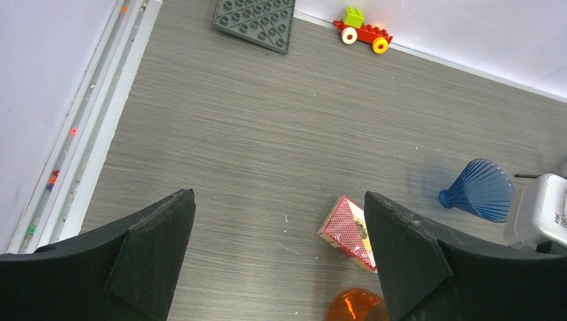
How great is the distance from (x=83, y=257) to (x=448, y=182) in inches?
21.46

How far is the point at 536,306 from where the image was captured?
0.052m

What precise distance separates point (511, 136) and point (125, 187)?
0.704 meters

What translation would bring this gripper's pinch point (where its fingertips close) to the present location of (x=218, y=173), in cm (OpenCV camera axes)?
(-8.6, -0.2, 24.6)

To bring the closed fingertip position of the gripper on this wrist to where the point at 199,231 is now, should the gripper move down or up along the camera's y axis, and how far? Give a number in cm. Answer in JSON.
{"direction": "down", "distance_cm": 6.9}

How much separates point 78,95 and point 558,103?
0.970m

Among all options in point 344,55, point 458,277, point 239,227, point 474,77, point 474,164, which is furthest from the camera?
point 474,77

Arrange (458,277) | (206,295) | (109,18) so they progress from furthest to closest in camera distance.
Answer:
(109,18) > (206,295) > (458,277)

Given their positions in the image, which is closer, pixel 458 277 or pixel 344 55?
pixel 458 277

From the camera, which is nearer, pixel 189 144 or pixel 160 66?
pixel 189 144

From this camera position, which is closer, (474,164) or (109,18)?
(474,164)

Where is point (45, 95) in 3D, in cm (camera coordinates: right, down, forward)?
(-29.0, -8.1, 34.7)

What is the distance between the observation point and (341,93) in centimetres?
50.0

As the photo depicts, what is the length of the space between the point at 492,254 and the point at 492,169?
457mm

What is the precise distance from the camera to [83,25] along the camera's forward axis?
392mm

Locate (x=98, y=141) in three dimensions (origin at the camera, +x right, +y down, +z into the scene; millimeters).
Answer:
(-243, -27, 378)

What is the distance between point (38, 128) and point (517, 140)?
2.663 ft

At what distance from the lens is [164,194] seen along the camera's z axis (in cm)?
36.7

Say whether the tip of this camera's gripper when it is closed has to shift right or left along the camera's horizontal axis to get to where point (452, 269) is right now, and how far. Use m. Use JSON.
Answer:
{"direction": "right", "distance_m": 0.045}

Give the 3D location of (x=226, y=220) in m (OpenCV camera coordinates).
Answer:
(-0.074, 0.076, 0.377)

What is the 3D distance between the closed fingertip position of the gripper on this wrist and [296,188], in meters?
0.270

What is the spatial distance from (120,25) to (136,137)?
203 millimetres

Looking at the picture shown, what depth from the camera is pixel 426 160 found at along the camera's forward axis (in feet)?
1.645

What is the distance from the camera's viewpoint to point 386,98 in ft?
1.721

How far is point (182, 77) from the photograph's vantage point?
429 mm

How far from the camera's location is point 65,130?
398mm

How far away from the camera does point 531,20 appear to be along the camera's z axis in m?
0.519
